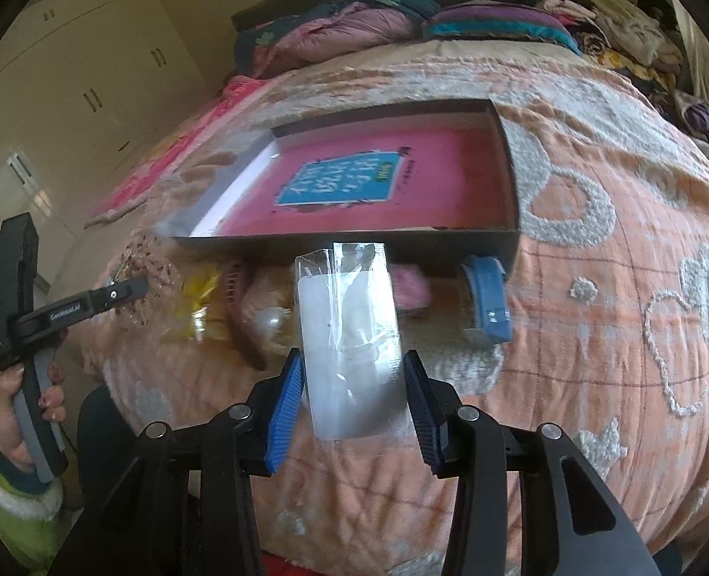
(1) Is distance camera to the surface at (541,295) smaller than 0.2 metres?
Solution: Yes.
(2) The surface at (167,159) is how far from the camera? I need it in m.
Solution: 0.639 metres.
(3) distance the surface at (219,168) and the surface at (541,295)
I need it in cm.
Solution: 47.8 centimetres.
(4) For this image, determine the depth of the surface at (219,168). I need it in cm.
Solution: 41.7 centimetres.
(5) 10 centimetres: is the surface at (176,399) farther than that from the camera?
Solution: Yes.
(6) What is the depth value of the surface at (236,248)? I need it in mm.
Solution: 221 millimetres.
